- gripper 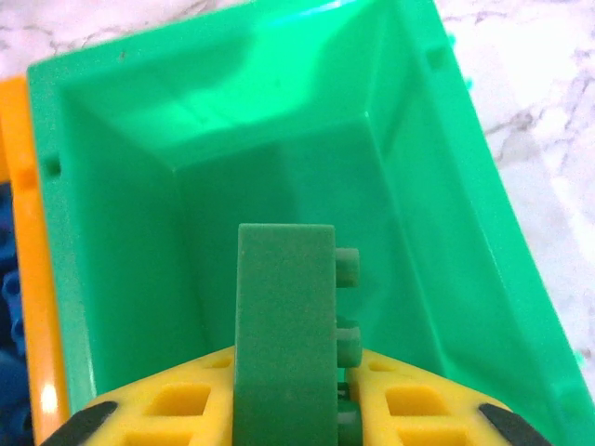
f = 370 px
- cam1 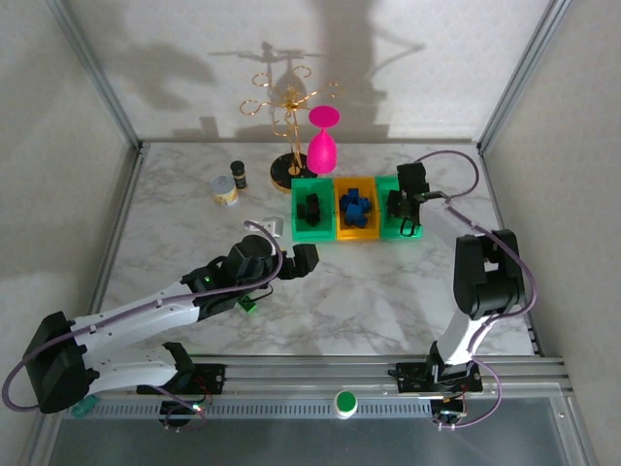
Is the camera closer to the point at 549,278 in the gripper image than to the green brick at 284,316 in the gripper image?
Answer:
Nope
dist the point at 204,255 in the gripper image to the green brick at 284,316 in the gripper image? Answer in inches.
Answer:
4.5 in
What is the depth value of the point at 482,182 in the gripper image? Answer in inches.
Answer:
3.6 in
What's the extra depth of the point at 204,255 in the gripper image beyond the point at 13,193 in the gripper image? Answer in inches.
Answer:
2.8 in
